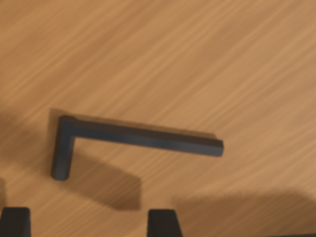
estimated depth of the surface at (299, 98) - 6.9 in
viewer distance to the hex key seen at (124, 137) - 6.4 in
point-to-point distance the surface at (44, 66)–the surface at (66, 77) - 0.3 in
